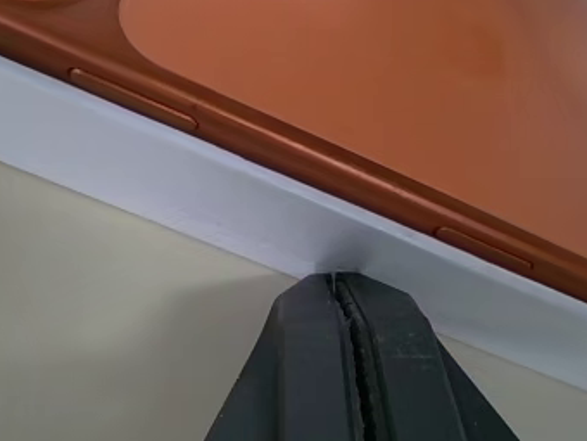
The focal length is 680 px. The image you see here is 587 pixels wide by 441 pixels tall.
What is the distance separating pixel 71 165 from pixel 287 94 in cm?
3.0

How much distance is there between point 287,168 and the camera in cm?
9.1

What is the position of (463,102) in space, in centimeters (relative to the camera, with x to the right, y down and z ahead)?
(2.6, -1.8, 10.5)

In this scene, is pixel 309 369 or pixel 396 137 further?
pixel 396 137

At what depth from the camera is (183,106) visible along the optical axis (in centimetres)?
8.7

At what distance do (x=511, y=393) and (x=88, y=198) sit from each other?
7.0 centimetres

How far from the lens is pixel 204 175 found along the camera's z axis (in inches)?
3.36

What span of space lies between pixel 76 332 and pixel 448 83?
0.216ft

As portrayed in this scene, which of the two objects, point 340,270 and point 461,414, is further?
point 340,270

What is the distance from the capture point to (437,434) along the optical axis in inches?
2.42

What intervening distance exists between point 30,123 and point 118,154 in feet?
0.038

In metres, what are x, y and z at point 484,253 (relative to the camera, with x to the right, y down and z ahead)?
(0.027, 0.005, 0.096)

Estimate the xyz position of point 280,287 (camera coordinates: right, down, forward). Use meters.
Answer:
(-0.002, 0.010, 0.098)

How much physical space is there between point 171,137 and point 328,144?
0.071 ft

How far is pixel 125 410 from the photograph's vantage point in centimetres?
8.5

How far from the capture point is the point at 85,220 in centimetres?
9.3

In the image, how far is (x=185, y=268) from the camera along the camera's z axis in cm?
9.6

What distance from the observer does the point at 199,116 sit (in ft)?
0.286

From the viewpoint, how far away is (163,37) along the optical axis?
0.089m

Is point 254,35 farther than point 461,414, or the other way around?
point 254,35
